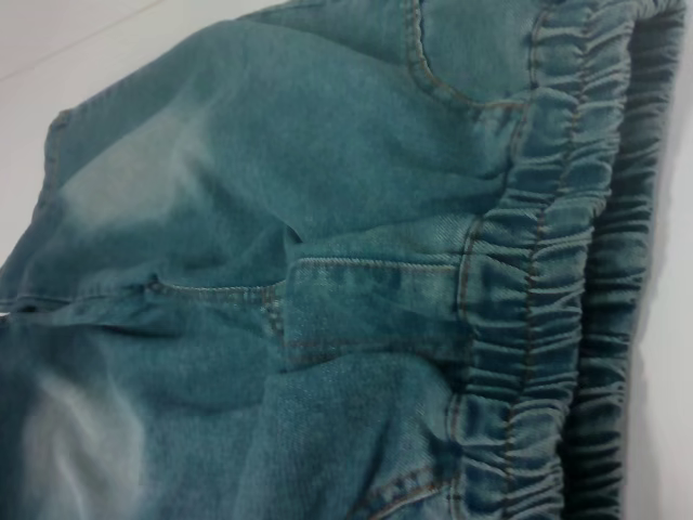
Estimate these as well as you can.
Give the 3D distance separating the spot at 302,361 and the spot at 631,378.
Answer:
About 0.131 m
Taking depth into account, what's the distance between the spot at 368,239 and the spot at 85,495?
Answer:
About 0.245 m
How far into the scene is the spot at 544,455, counting from the camera?
Answer:
About 0.206 m
How far is the spot at 544,455 to the spot at 571,466?
Answer:
About 0.017 m
Could you estimate how far the spot at 368,239 is from the camera?
Answer:
About 0.270 m
